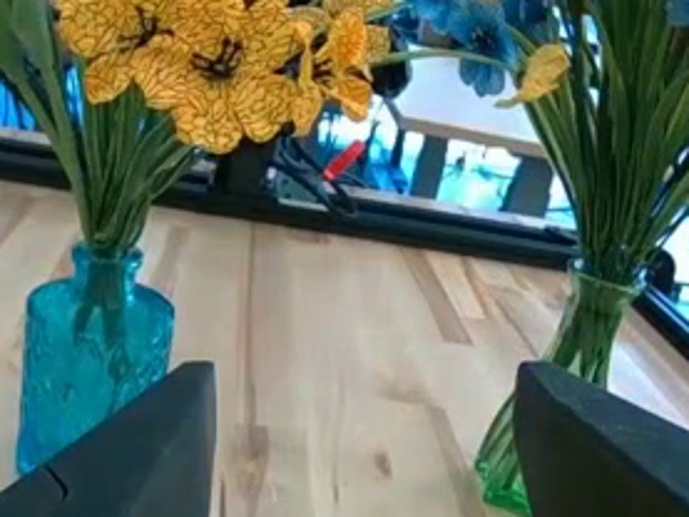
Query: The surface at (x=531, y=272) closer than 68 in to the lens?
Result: yep
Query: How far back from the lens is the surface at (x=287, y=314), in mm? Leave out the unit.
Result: 574
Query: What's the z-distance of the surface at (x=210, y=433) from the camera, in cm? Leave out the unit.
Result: 10
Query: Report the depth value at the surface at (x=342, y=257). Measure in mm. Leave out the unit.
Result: 711
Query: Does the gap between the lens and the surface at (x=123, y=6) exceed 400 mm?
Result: nope
